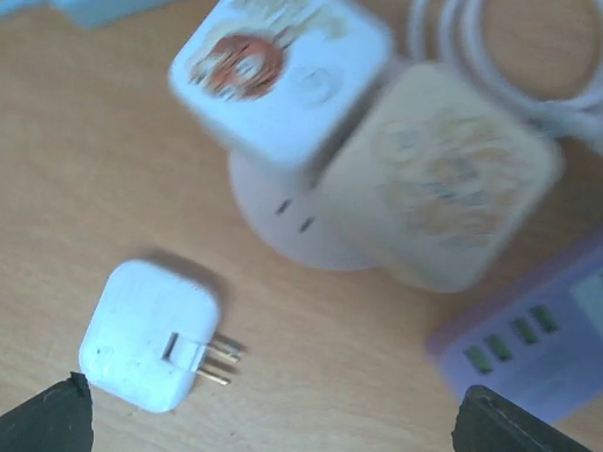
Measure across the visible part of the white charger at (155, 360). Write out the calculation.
Real span ≈ 6.6 cm
Opposite edges: (137, 406), (190, 278)
Span in pixels = sqrt((190 - 137)^2 + (406 - 278)^2) = 139 px
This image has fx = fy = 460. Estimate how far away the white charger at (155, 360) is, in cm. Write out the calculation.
Distance from the camera = focal length * real span / span in pixels = 460 * 6.6 / 139 = 21.8 cm
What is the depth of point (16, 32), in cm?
25.1
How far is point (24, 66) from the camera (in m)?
0.249
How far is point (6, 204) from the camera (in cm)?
24.6
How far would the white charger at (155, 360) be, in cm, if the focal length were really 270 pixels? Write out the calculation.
Distance from the camera = focal length * real span / span in pixels = 270 * 6.6 / 139 = 12.8 cm
